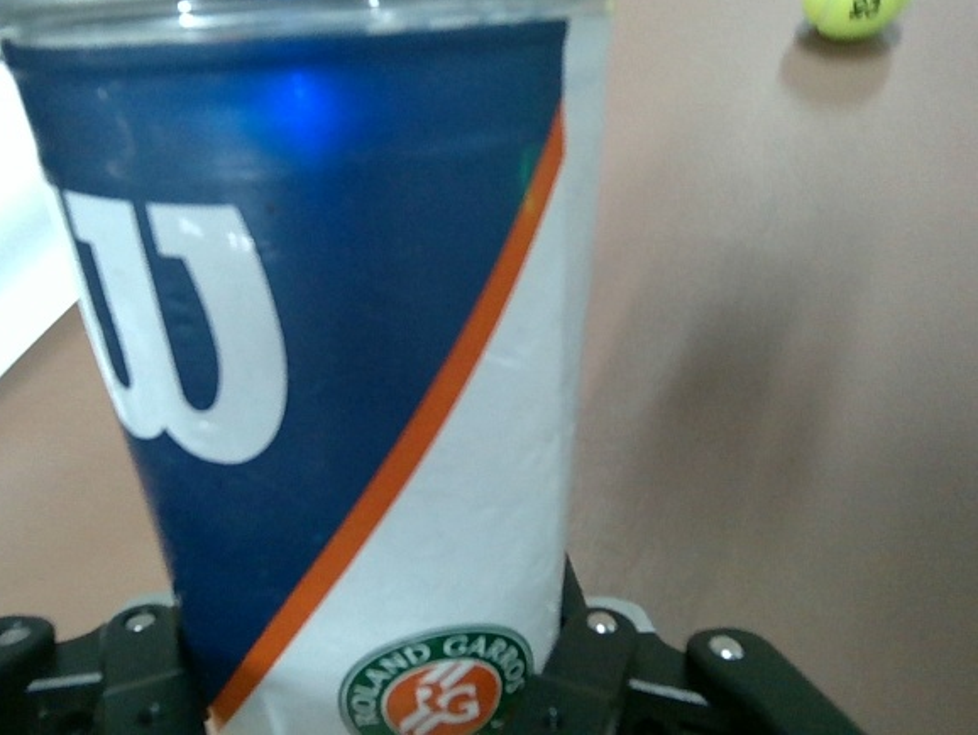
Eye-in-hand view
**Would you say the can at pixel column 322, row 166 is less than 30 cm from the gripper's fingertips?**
Yes.

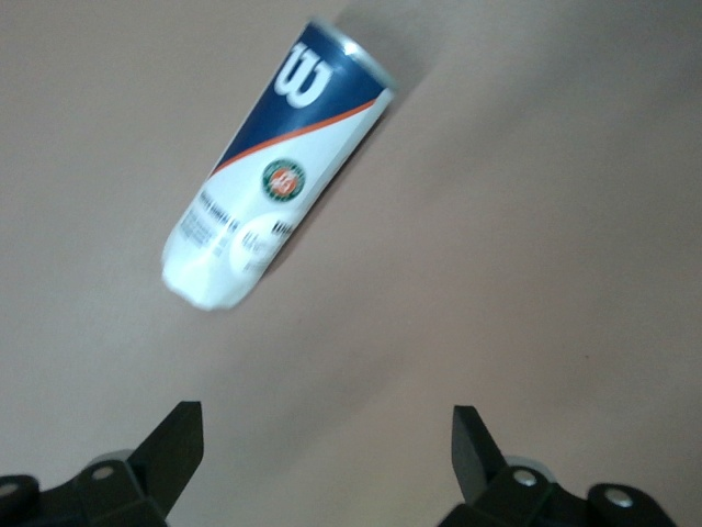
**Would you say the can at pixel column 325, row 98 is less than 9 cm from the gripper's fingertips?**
No.

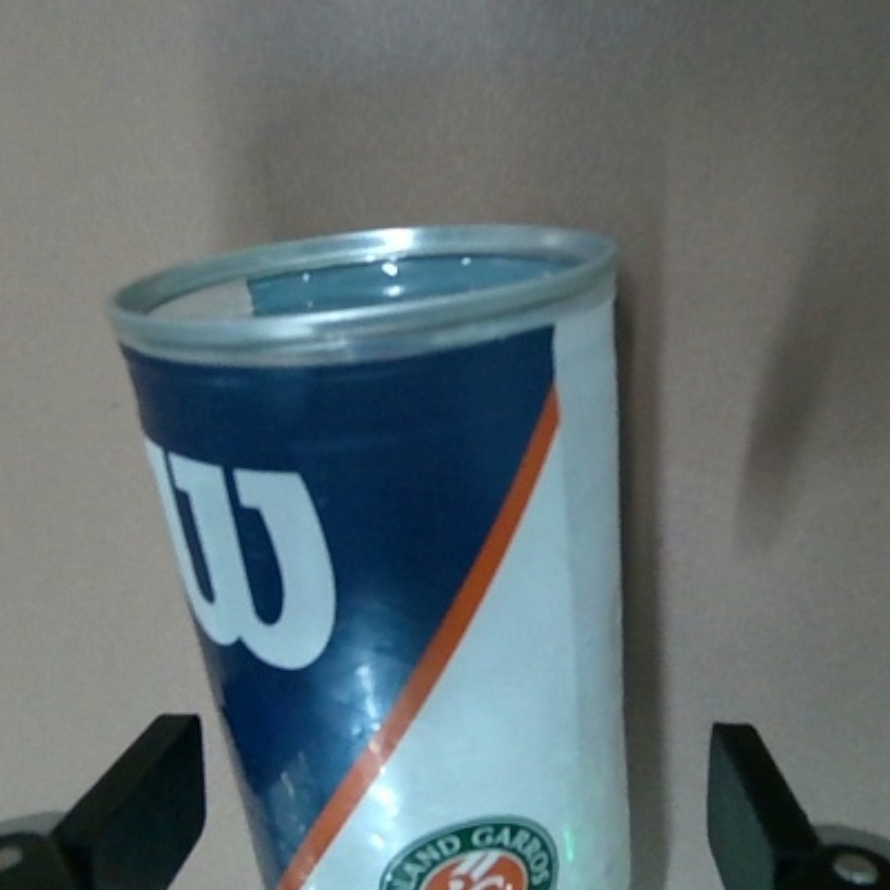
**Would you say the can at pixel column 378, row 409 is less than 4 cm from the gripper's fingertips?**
No.

